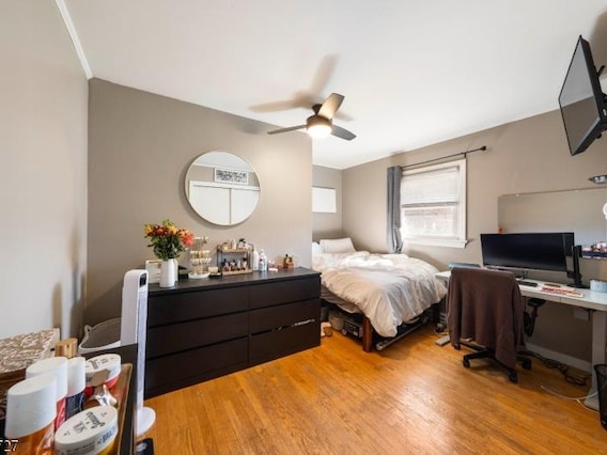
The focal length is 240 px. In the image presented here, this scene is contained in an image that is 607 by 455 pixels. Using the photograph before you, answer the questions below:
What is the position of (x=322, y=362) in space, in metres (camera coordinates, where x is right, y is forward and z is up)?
(0.18, 2.29, -1.29)

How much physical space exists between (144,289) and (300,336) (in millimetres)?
1518

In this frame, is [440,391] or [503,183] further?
[503,183]

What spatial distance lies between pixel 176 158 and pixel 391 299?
2.51m

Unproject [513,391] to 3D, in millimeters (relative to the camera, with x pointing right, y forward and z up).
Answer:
(1668, 1918, -1303)

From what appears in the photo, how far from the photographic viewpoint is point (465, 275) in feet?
7.18

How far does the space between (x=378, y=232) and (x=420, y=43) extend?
3030 mm

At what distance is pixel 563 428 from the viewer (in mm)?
1558

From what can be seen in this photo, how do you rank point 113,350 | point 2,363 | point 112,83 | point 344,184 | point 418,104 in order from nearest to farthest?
1. point 2,363
2. point 113,350
3. point 112,83
4. point 418,104
5. point 344,184

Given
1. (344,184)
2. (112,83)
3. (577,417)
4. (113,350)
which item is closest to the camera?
(113,350)

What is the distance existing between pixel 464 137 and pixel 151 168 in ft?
12.1

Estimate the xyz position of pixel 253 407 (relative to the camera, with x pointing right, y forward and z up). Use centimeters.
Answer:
(-35, 172, -129)

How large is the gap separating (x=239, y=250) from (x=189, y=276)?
56cm

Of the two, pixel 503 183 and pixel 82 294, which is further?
pixel 503 183

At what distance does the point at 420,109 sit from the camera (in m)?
2.52

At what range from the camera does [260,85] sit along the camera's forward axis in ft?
6.84

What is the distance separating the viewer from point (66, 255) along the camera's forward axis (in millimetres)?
1535

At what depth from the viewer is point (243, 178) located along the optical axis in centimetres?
264

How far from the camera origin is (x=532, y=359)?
8.01ft

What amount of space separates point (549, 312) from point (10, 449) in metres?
3.67

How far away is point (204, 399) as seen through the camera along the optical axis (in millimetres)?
1781

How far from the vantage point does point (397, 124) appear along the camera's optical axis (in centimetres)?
289
